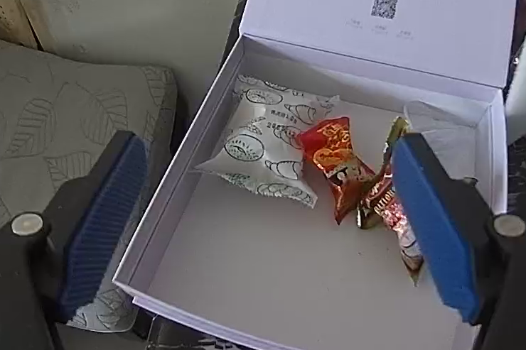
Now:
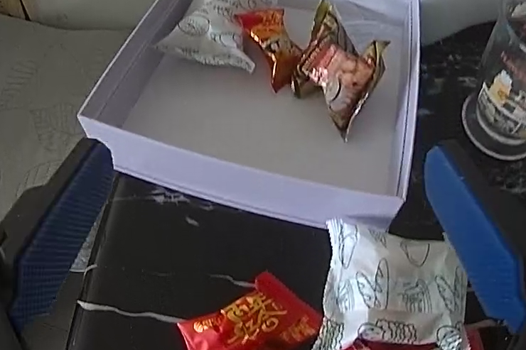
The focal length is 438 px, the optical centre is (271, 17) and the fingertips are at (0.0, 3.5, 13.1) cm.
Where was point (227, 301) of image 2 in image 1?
out of view
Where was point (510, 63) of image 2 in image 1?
out of view
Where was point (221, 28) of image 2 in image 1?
[278, 154]
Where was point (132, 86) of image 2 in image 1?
[170, 219]
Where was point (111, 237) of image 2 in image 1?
out of view
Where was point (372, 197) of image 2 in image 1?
out of view
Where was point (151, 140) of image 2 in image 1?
[195, 315]
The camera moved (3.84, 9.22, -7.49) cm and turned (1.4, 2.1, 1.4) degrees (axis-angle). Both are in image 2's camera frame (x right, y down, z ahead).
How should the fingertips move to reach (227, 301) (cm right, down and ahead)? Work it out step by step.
Match in image 1: out of view, so can't triangulate
Depth by eye ≈ 23.6 cm
Right of the camera ≈ -2.8 cm
Down from the camera ≈ 18.1 cm
Offset = (right, down, depth) − fingertips = (-2.8, 18.1, 23.6) − (0.0, 3.5, 13.1) = (-2.8, 14.6, 10.5) cm
Between the fingers? no
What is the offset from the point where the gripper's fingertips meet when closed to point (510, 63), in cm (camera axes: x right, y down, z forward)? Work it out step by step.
Match in image 1: out of view, so can't triangulate
Depth by eye ≈ 26.3 cm
Right of the camera ≈ 16.1 cm
Down from the camera ≈ 3.1 cm
Offset = (right, down, depth) − fingertips = (16.1, 3.1, 26.3) − (0.0, 3.5, 13.1) = (16.1, -0.4, 13.2) cm
Between the fingers? no
